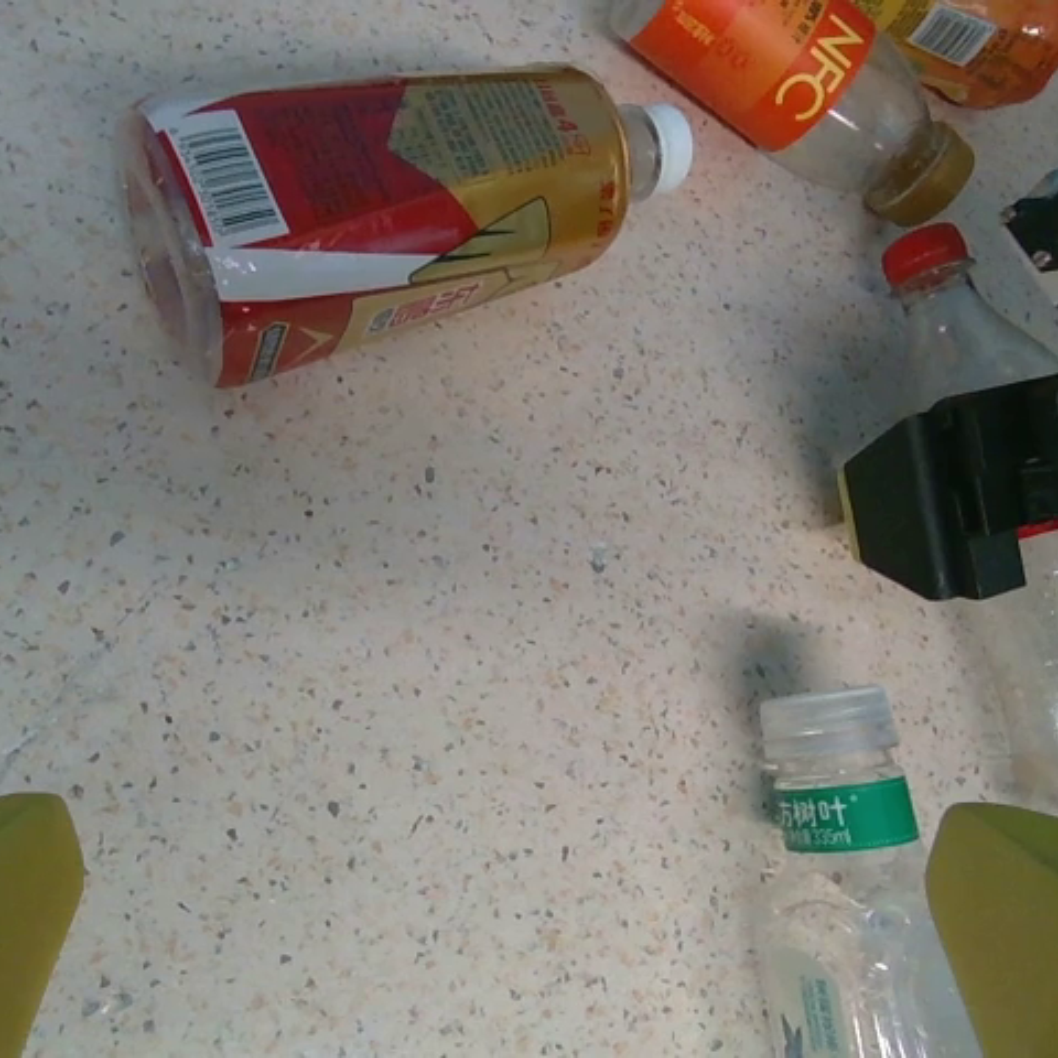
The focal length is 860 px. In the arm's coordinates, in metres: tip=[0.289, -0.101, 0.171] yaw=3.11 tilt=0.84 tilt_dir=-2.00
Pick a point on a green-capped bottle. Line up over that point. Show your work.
Green-capped bottle: pixel (843, 805)
Spot straight below the gripper: (275, 805)
Gap right in the image ≈ 0.159 m
Gap up in the image ≈ 0.000 m
Image right, in the arm's axes = (cos(yaw), sin(yaw)) = (cos(3.11), sin(3.11)) = (-1.000, 0.032)
Image up, in the arm's axes = (-sin(yaw), cos(yaw)) = (-0.032, -1.000)
Move = gap right · image right + gap up · image up = 0.159 · (-1.000, 0.032) + 0.000 · (-0.032, -1.000) = (-0.159, 0.005) m
New position = tip + move = (0.289, -0.101) + (-0.159, 0.005) = (0.130, -0.096) m
Length of the move = √((-0.159)² + 0.005²) = 0.159 m
Lined up to begin with (within 0.02 m)? 0.159 ≥ 0.02, so no
